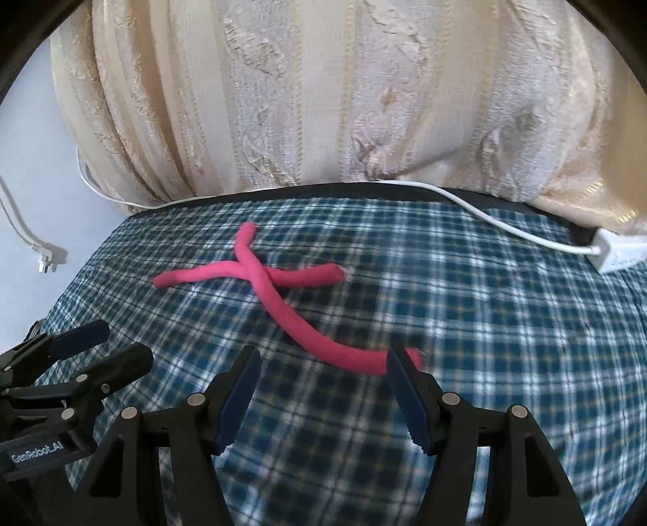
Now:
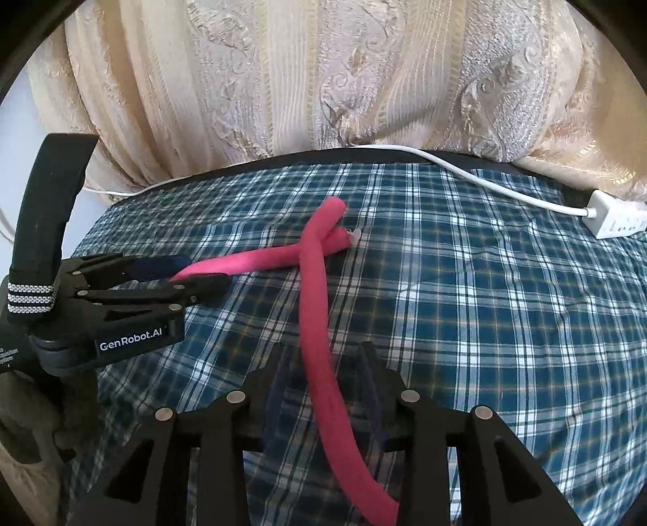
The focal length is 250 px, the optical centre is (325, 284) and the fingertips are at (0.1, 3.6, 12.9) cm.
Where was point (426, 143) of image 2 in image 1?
[446, 181]
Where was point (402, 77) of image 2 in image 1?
[430, 119]
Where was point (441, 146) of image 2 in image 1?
[461, 185]
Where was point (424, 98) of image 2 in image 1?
[450, 140]
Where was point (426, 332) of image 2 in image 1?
[449, 364]
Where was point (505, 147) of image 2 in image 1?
[520, 189]
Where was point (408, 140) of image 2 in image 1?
[431, 177]
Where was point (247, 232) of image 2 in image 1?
[283, 264]
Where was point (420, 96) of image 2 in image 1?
[446, 138]
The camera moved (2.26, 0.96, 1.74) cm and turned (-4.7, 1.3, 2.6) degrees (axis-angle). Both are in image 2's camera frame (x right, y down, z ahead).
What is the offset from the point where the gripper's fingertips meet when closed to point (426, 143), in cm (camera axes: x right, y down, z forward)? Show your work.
Match in image 1: (446, 181)
Lens distortion: too large to triangulate
Depth by eye ≈ 24.9 cm
Right of the camera ≈ 12.2 cm
Down from the camera ≈ -17.0 cm
Offset = (right, down, depth) − fingertips = (12.2, -17.0, 24.9) − (0.1, 3.6, 12.9) = (12.1, -20.6, 12.0) cm
Between the fingers? no
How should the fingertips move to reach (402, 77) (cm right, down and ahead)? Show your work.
Match in image 1: (430, 119)
Lens distortion: too large to triangulate
Depth by eye ≈ 17.6 cm
Right of the camera ≈ 7.7 cm
Down from the camera ≈ -20.7 cm
Offset = (right, down, depth) − fingertips = (7.7, -20.7, 17.6) − (0.1, 3.6, 12.9) = (7.6, -24.3, 4.7) cm
Between the fingers? no
